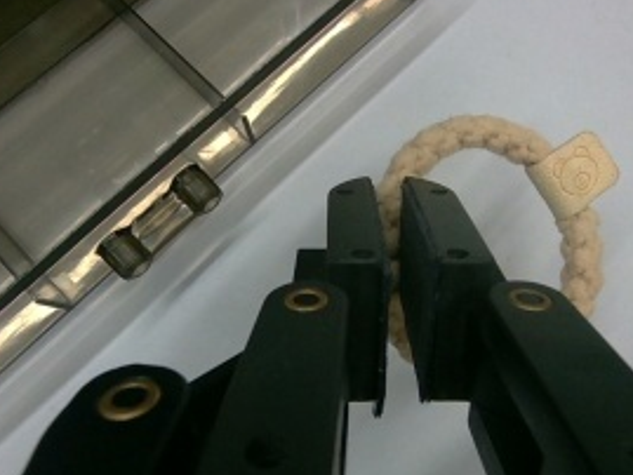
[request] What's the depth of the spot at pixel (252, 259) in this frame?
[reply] 15.3 cm
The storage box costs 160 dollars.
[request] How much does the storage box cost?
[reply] The storage box costs 160 dollars.
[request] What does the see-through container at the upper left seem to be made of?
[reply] Clear plastic
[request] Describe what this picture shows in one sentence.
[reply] A black robotic gripper holds a beige braided ring with a bear-face tag over a white surface, next to a clear plastic container.
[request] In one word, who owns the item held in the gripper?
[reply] Unknown
